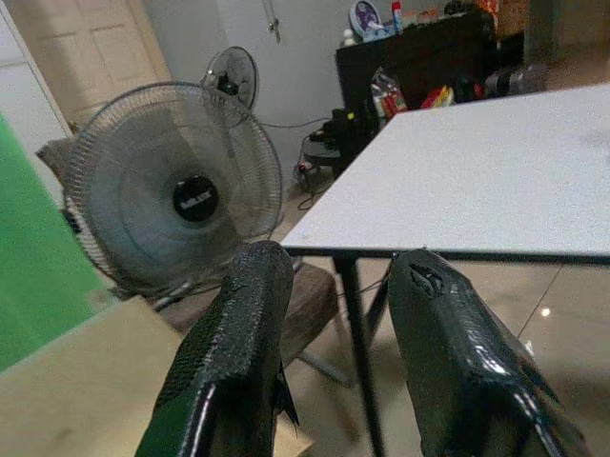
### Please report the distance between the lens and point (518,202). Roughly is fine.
The depth is 489 mm.

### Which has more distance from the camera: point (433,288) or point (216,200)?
The farther one is point (216,200).

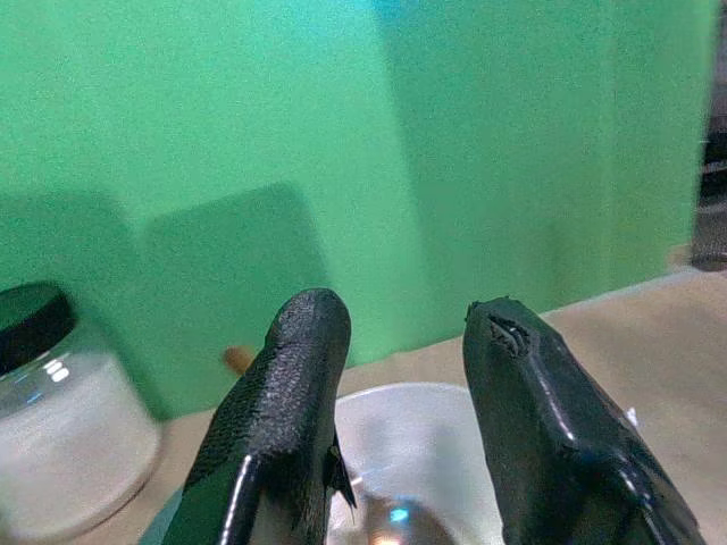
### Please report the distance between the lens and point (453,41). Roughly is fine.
The depth is 319 mm.

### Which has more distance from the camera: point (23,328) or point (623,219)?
The farther one is point (623,219).

